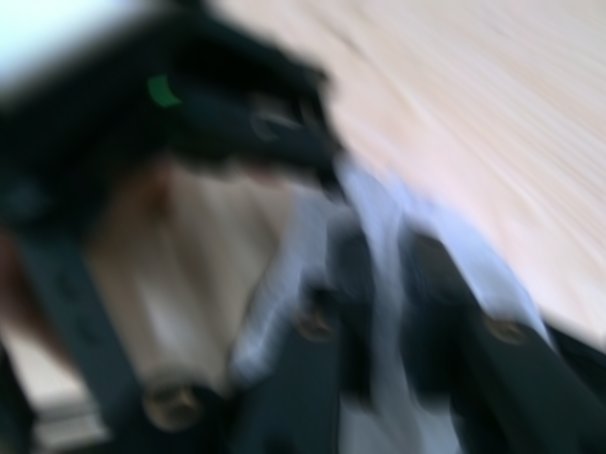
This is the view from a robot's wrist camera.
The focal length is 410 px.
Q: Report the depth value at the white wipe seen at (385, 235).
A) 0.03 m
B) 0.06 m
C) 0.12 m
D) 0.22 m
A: C) 0.12 m
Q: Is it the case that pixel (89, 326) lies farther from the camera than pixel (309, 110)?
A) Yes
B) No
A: B) No
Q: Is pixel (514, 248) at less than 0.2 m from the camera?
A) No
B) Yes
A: B) Yes
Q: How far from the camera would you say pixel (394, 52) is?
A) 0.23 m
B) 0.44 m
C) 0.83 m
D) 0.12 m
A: A) 0.23 m
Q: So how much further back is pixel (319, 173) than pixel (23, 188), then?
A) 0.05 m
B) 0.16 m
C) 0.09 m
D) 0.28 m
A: A) 0.05 m
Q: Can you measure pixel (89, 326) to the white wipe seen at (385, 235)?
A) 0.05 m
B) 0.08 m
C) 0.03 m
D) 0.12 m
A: B) 0.08 m
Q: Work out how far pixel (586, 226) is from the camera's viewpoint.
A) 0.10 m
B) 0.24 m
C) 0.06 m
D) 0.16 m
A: D) 0.16 m
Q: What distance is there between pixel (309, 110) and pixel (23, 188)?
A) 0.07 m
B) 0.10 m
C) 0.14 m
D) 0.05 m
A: A) 0.07 m
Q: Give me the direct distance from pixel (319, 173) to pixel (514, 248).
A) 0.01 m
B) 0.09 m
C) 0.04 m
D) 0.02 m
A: B) 0.09 m
